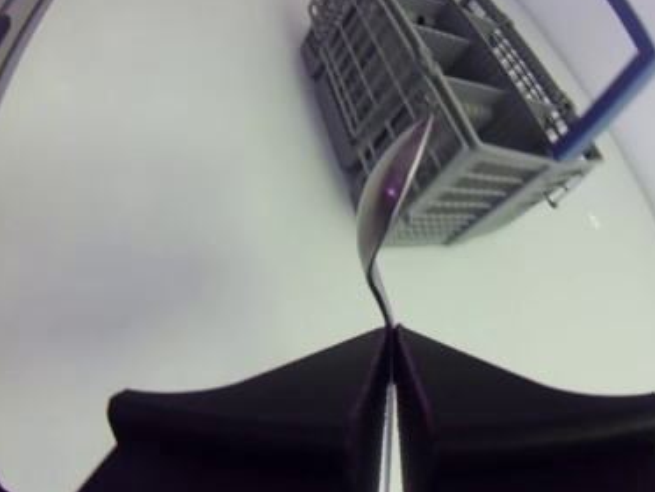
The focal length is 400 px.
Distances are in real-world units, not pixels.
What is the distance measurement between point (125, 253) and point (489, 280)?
262 millimetres

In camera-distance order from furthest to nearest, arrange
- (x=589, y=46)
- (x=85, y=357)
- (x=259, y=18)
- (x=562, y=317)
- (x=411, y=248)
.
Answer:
(x=589, y=46) → (x=259, y=18) → (x=562, y=317) → (x=411, y=248) → (x=85, y=357)

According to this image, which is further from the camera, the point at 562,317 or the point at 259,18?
the point at 259,18

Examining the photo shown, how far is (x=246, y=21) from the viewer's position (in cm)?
33.3

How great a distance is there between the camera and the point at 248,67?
1.003ft

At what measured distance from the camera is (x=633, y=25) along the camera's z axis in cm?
13.3

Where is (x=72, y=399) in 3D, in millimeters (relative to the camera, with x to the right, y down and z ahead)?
(-133, 77, 163)

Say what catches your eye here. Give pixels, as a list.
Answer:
- spoon [385,215]

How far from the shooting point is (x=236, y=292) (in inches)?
8.81

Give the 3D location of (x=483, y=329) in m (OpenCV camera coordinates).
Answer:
(0.114, 0.063, 0.276)

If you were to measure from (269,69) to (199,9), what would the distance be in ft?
0.34

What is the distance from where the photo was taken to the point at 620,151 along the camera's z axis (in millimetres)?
600

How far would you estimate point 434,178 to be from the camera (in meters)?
0.20

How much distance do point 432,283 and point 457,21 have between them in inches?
7.84

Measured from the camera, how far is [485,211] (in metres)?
0.25

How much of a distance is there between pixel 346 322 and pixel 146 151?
0.17m

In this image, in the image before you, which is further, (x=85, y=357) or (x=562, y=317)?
(x=562, y=317)

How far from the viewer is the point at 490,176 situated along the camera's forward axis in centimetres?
20.5
